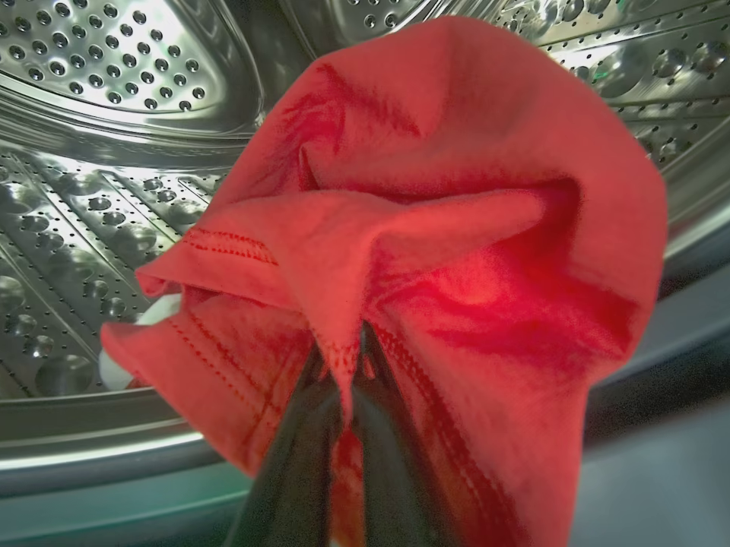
> How far away from the viewer does point (84, 219) sit?
(1) 3.1 inches (2) 5.6 inches (3) 10.2 inches
3
> What's the z-distance of point (168, 19) from the camera?
(1) 6.3 inches (2) 10.6 inches
2
> Is point (158, 115) more in the foreground than point (109, 255)?
(1) Yes (2) No
2
> Can you tell how far point (588, 58) is from the camera?
(1) 21.8 inches (2) 11.1 inches
2
